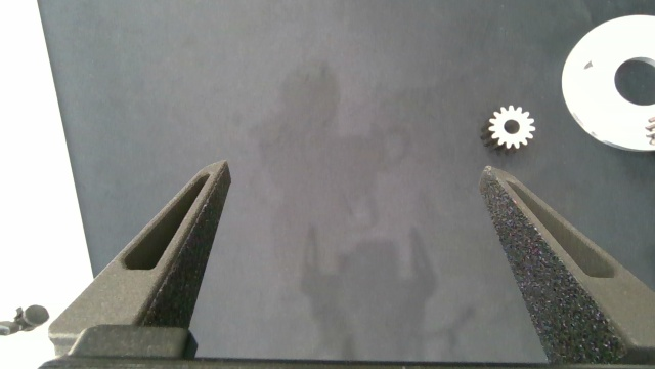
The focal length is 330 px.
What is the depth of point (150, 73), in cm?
39.3
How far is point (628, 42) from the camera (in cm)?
33.3
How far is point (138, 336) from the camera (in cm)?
6.2
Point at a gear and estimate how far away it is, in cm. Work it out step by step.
Location: (504, 136)
Edges: (487, 124), (533, 130)
Span in the image = sqrt((533 - 487)^2 + (130 - 124)^2) = 46 px
True span ≈ 4.3 cm
Depth = focal length * true span / span in the image = 330 * 4.3 / 46 = 30.8 cm
